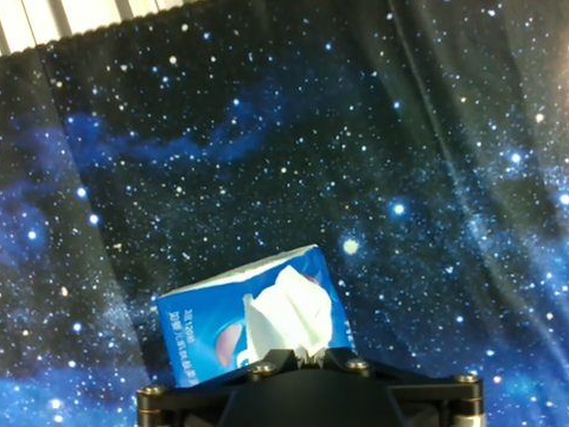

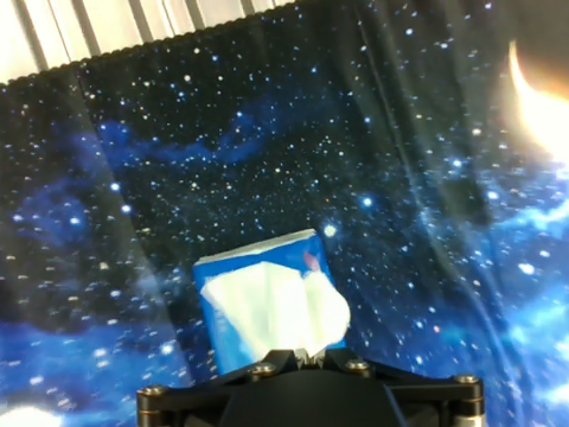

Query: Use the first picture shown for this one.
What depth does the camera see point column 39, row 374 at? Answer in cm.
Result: 33 cm
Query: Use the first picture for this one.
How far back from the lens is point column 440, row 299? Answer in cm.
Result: 33 cm
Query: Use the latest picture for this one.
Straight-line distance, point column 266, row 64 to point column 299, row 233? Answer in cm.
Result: 13 cm
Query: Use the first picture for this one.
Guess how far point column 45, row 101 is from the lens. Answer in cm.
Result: 34 cm
